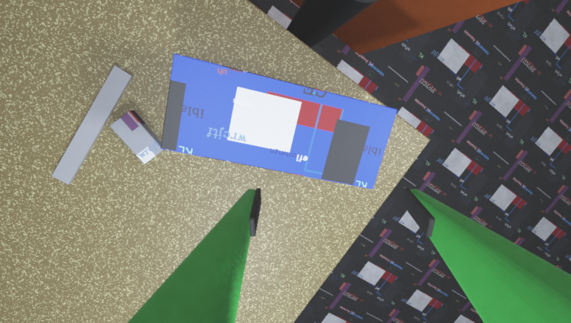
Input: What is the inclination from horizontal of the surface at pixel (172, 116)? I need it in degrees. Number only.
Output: 0
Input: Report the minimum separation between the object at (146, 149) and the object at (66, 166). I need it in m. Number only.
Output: 0.010
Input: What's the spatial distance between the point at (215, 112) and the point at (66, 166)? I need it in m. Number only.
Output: 0.267
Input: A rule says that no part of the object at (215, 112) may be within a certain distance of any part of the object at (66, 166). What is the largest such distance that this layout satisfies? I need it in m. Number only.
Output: 0.081
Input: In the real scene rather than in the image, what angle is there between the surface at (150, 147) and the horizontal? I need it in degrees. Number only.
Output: 0
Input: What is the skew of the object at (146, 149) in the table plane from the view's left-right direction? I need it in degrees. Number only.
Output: 55
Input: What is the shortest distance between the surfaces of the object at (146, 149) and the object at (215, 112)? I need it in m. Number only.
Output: 0.040
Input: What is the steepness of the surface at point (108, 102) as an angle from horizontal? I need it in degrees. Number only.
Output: 0
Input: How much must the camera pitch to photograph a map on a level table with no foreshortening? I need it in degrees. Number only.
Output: 16
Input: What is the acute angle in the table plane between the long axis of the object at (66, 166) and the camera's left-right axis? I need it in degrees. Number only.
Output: 55
